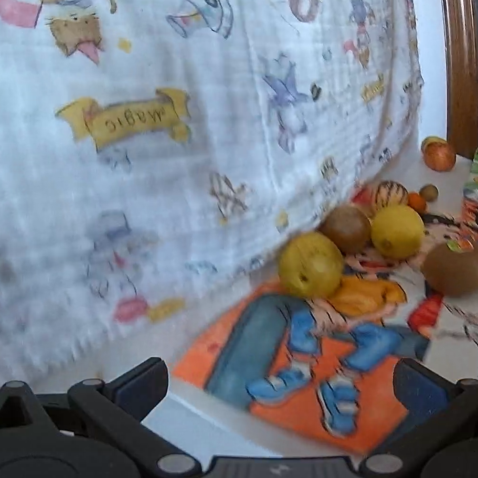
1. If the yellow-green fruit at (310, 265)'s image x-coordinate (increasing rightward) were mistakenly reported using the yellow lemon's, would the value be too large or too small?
too large
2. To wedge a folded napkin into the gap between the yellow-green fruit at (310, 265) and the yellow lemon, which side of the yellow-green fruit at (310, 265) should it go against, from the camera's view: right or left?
right
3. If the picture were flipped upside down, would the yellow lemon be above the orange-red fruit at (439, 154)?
yes
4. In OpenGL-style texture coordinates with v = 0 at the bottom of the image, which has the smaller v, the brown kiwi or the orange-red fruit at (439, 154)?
the brown kiwi
